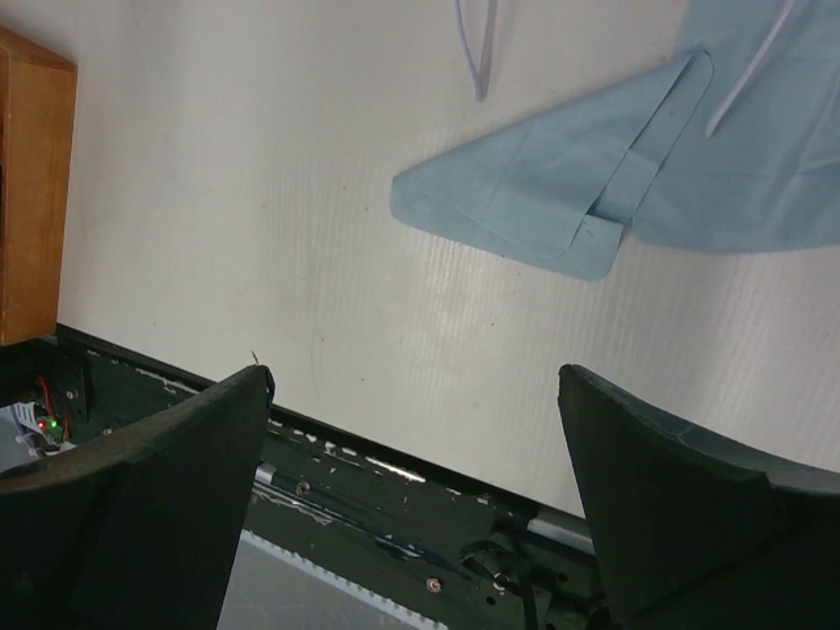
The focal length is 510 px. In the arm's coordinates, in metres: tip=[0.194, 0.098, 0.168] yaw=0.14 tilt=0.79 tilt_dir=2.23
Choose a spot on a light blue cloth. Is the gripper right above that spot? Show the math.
Light blue cloth: pixel (544, 193)
Where the gripper would land: (540, 290)
Offset right in the picture ≈ -0.001 m
Offset up in the picture ≈ 0.053 m
Picture right, in the arm's axes = (cos(yaw), sin(yaw)) = (cos(0.14), sin(0.14)) = (0.990, 0.140)
Picture up, in the arm's axes = (-sin(yaw), cos(yaw)) = (-0.140, 0.990)
Move = offset right * picture right + offset up * picture up = -0.001 * (0.990, 0.140) + 0.053 * (-0.140, 0.990) = (-0.008, 0.052) m
Target = tip + move = (0.194, 0.098) + (-0.008, 0.052) = (0.186, 0.150) m
Length of the move = sqrt((-0.008)^2 + 0.052^2) = 0.053 m
Lined up (within 0.02 m)? 0.053 >= 0.02, so no
